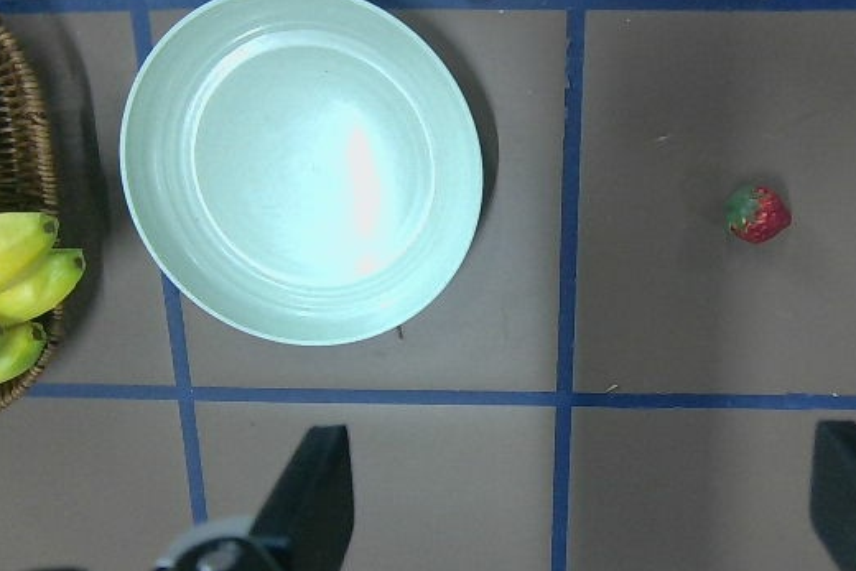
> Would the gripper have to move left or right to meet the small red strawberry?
right
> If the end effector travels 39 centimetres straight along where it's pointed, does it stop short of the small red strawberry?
nope
